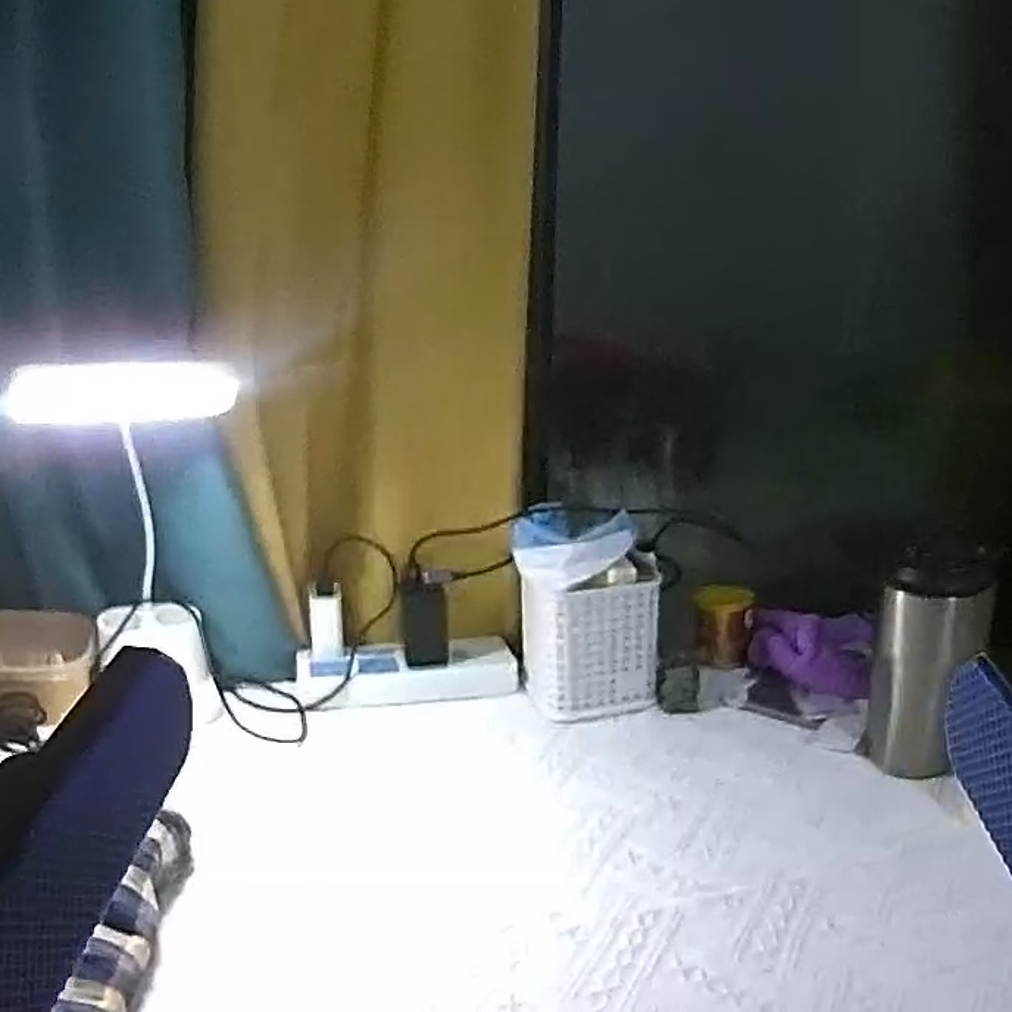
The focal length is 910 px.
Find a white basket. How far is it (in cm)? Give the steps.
Pixel: (590, 647)
Edge pixels: (522, 643), (657, 637)
Size in pixels = √((657 - 522)² + (643 - 637)²) = 135 px
Actual size ≈ 10.7 cm
Distance = focal length × actual size / size in pixels = 910 × 10.7 / 135 = 72.1 cm
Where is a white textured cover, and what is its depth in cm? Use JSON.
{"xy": [639, 1006], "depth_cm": 38.3}
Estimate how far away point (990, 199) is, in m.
0.827
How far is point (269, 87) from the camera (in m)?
0.578
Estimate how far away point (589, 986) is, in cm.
40.0
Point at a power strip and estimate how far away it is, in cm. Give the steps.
Pixel: (484, 667)
Edge pixels: (294, 682), (517, 664)
Size in pixels = √((517 - 294)² + (682 - 664)²) = 224 px
Actual size ≈ 18.5 cm
Distance = focal length × actual size / size in pixels = 910 × 18.5 / 224 = 75.2 cm
